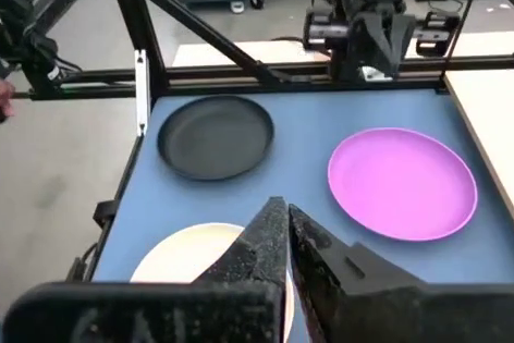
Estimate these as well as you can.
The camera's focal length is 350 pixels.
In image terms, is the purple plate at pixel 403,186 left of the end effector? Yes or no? no
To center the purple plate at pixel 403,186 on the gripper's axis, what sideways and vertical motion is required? It's 208 millimetres right and 166 millimetres down in the gripper's frame.
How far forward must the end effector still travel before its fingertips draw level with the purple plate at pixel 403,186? Roughly 349 millimetres ahead of the tips.
